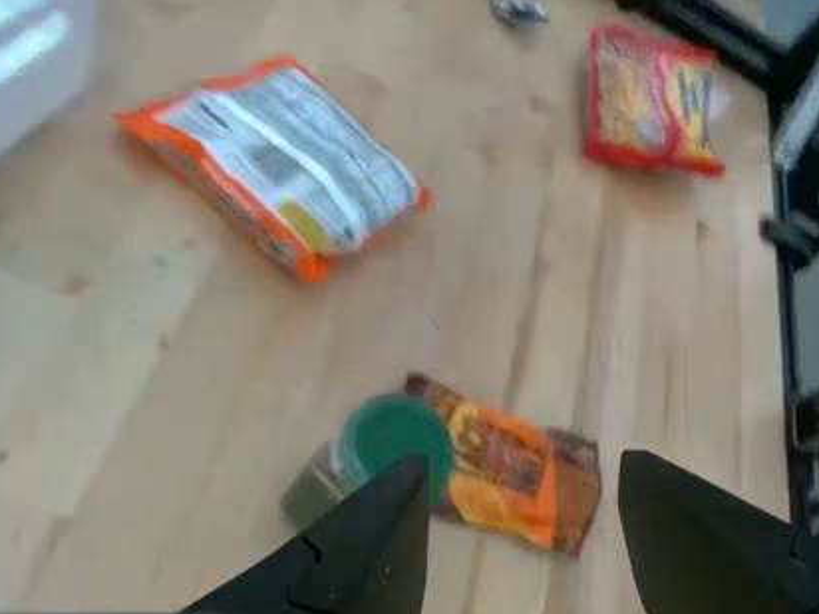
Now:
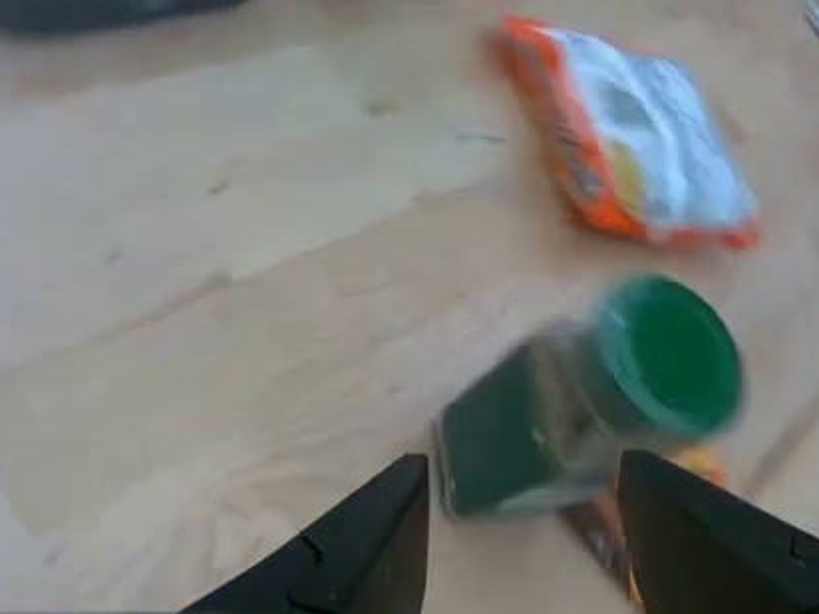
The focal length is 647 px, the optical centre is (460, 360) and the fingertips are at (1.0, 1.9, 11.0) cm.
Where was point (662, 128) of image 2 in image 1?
[313, 166]
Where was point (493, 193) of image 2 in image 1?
[216, 292]
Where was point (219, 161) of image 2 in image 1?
out of view
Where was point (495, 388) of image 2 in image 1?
[306, 490]
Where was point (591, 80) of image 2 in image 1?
[233, 154]
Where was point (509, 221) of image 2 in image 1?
[242, 307]
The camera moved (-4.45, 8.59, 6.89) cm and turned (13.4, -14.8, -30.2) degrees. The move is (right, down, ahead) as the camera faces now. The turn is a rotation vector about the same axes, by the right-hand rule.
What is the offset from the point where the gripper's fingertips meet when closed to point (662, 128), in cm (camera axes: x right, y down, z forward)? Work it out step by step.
Same point in image 1: (313, 166)
Lens distortion: small
Corrected for the turn = (313, 166) rotated by (-13.4, 14.8, 30.2) degrees = (551, 316)
Disparity in y = 316 − 128 = 188 px
Pixels from centre = 316 − 360 = -44 px
Depth = (focal length × move down − pixels from centre × move ahead) / disparity = (647 × 8.59 − (-44) × 6.89) / 188 = (5557.73 − (-303.16)) / 188 = 5860.89 / 188 = 31.2 cm
Right of the camera ≈ 9.9 cm
Down from the camera ≈ -11.3 cm
From the fingertips = (right, down, depth) − fingertips = (9.9, -11.3, 31.2) − (1.0, 1.9, 11.0) = (8.9, -13.2, 20.2) cm
Would the fingertips close on that exact spot? no
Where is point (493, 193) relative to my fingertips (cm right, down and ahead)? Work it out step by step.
Same point in image 1: (216, 292)
Lens distortion: small
Corrected for the turn = (216, 292) rotated by (-13.4, 14.8, 30.2) degrees = (413, 373)
Disparity in y = 373 − 193 = 180 px
Pixels from centre = 373 − 360 = 13 px
Depth = (focal length × move down − pixels from centre × move ahead) / disparity = (647 × 8.59 − 13 × 6.89) / 180 = (5557.73 − 89.57) / 180 = 5468.16 / 180 = 30.4 cm
Right of the camera = (x − centre x) × depth / focal length = (493 − 460) × 30.4 / 647 = 1.6 cm
Down from the camera = (y − centre y) × depth / focal length = (193 − 360) × 30.4 / 647 = -7.8 cm
From the fingertips = (right, down, depth) − fingertips = (1.6, -7.8, 30.4) − (1.0, 1.9, 11.0) = (0.6, -9.7, 19.4) cm
Would the fingertips close on that exact spot? no
